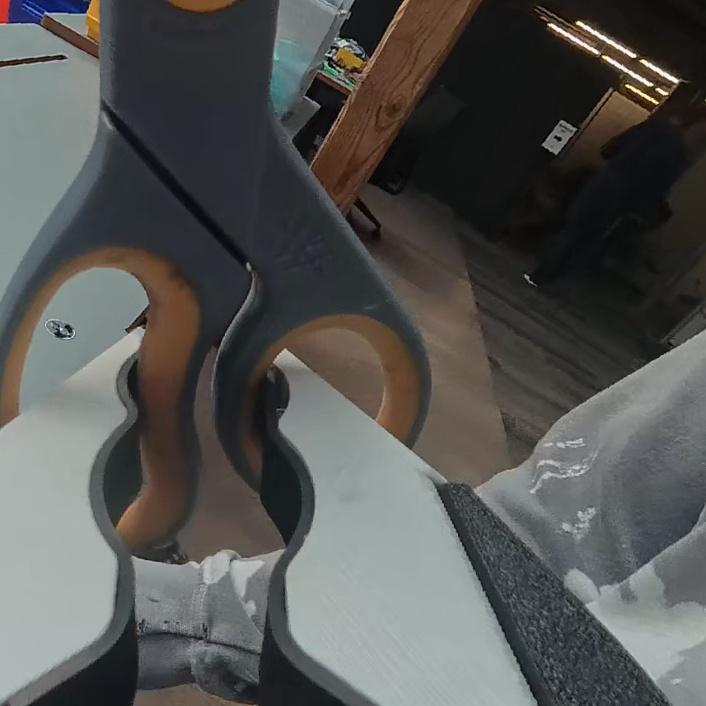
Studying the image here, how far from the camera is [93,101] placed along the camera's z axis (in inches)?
57.71

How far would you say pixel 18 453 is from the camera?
0.09 m

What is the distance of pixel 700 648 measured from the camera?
0.27 m

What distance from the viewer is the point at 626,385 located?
1.231 ft

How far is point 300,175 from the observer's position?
0.333 feet

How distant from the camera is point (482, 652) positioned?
0.07 metres

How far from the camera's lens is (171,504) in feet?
0.40

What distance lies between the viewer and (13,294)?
0.318 ft

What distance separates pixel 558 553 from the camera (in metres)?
0.34
